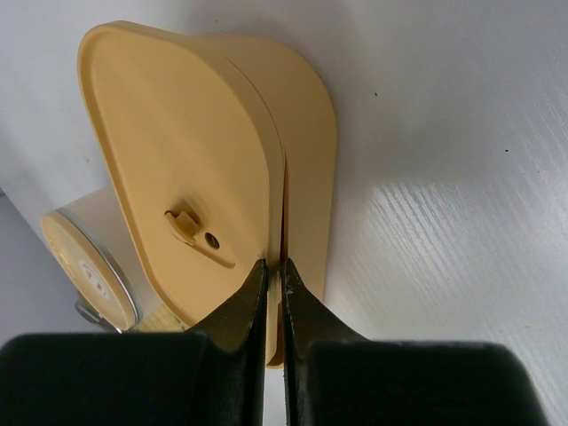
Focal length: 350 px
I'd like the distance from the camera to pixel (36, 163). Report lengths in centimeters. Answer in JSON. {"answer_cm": 46.6}
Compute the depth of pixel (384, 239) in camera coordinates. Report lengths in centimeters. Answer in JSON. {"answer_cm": 16.4}
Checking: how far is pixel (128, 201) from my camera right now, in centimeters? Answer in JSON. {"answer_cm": 18.7}
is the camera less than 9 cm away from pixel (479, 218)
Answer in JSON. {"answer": false}
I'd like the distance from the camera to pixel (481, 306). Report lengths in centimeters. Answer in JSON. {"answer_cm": 15.0}
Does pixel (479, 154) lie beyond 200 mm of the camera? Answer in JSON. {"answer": false}
